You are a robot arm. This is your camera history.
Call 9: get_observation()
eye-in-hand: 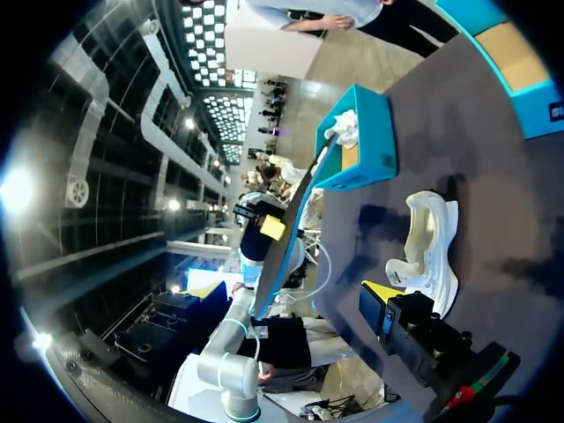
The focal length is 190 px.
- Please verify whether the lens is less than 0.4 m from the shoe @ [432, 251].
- Yes
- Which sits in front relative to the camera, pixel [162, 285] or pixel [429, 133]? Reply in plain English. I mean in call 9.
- Depth-wise, of pixel [162, 285] and pixel [429, 133], the nearer is pixel [429, 133].
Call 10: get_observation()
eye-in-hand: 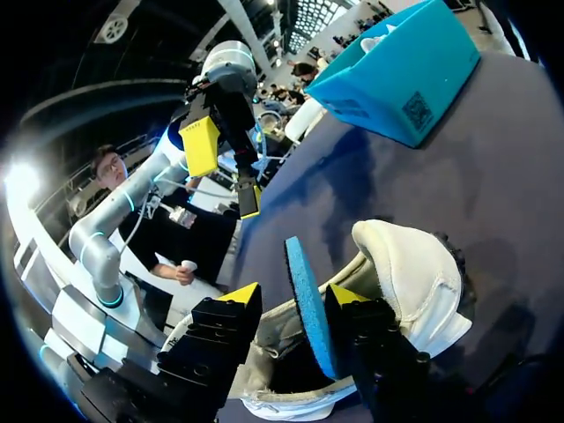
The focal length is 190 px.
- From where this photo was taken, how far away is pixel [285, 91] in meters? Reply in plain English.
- The camera sees pixel [285, 91] at a depth of 3.84 m.
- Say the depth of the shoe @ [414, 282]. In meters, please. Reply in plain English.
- The shoe @ [414, 282] lies at roughly 0.06 m from the camera.
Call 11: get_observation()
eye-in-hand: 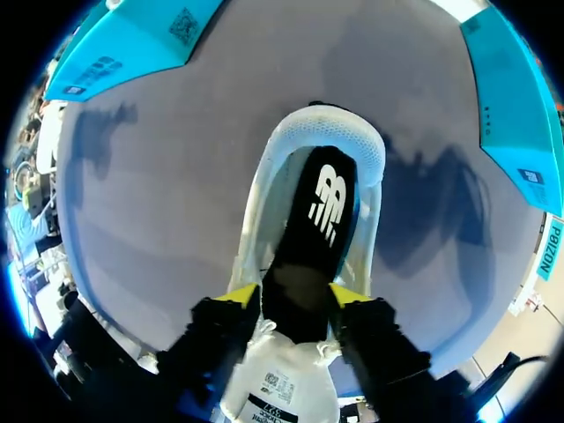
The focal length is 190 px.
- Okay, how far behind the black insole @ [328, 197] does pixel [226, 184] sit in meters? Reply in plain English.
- Depth-wise, pixel [226, 184] exceeds the black insole @ [328, 197] by 0.04 m.
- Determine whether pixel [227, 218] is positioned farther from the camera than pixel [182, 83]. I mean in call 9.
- Yes
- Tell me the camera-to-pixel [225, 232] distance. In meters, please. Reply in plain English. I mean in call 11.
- The camera sees pixel [225, 232] at a depth of 0.19 m.
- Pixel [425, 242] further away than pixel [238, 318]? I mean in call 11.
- Yes
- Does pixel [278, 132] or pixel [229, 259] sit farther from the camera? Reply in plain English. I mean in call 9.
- Between pixel [278, 132] and pixel [229, 259], the greater distance from the camera belongs to pixel [278, 132].
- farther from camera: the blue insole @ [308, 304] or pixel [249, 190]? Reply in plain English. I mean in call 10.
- For the blue insole @ [308, 304] versus pixel [249, 190], the deeper object is pixel [249, 190].
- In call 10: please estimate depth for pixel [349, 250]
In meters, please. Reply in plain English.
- From the lens, pixel [349, 250] is about 0.24 m away.
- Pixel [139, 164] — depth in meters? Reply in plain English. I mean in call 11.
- Pixel [139, 164] sits 0.17 m from the camera.
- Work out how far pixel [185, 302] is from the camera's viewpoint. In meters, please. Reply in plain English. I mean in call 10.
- The estimated depth of pixel [185, 302] from the camera is 2.26 m.
